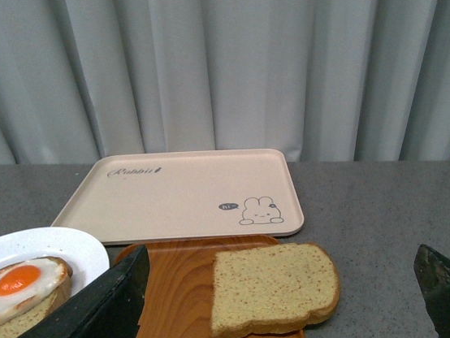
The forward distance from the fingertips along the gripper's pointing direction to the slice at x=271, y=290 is 6.7 inches.
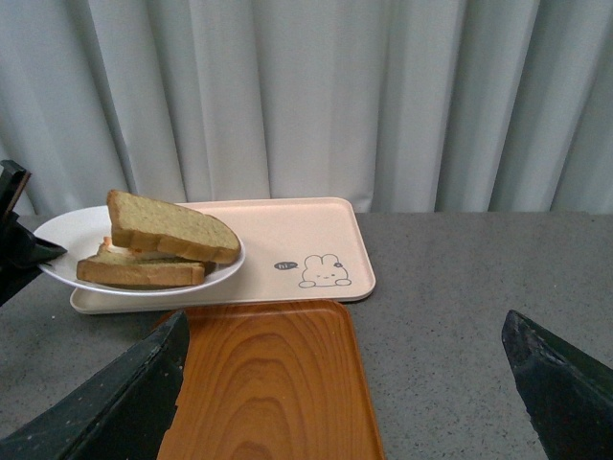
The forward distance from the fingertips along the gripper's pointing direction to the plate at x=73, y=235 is 11.8 inches.
